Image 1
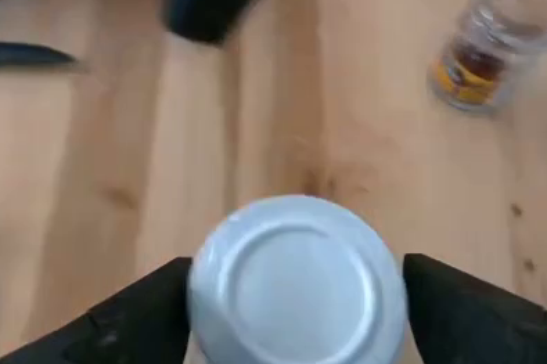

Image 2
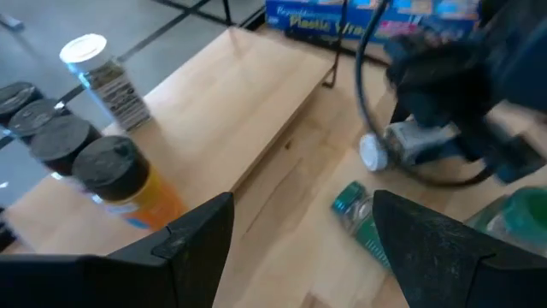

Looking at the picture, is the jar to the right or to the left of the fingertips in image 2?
Left.

